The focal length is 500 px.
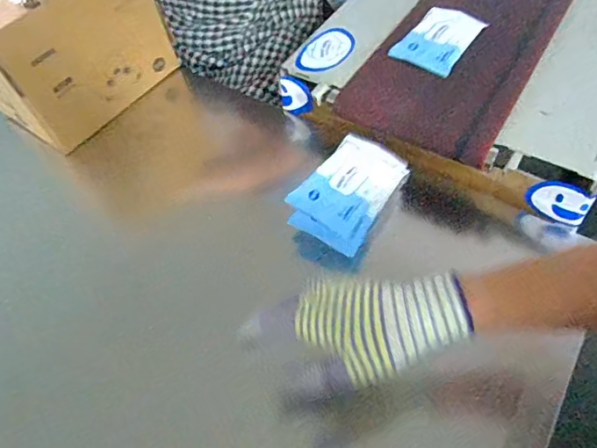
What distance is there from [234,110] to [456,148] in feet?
1.56

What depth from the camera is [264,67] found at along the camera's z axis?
2.880 ft

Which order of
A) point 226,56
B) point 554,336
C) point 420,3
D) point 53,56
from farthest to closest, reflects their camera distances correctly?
point 226,56 → point 420,3 → point 53,56 → point 554,336

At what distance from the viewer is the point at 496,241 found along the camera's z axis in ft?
2.17

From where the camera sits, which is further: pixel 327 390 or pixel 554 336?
pixel 327 390

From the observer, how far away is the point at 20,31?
0.62 m

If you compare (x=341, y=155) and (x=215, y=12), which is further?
(x=215, y=12)

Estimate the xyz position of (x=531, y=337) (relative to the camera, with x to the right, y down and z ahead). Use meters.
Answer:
(0.251, 0.122, 0.513)

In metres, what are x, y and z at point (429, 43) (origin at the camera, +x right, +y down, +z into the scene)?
(0.180, -0.246, 0.652)

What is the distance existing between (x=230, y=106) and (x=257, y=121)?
5.9 centimetres

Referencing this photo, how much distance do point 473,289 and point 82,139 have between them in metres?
0.59

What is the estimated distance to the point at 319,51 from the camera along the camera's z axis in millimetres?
691

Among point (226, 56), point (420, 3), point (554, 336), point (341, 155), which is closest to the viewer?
point (554, 336)

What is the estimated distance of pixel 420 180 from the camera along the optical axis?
2.204ft

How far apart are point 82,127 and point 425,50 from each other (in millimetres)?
498

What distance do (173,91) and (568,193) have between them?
658 millimetres

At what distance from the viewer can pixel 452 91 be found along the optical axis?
25.00 inches

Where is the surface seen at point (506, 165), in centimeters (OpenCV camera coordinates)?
(24.0, -6.7, 54.8)

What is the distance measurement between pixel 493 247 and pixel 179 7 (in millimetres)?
701

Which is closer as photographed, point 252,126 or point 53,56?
point 53,56

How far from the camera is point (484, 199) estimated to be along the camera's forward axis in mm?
646

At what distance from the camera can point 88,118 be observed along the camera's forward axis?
74.7 cm

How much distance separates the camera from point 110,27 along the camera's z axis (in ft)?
2.32
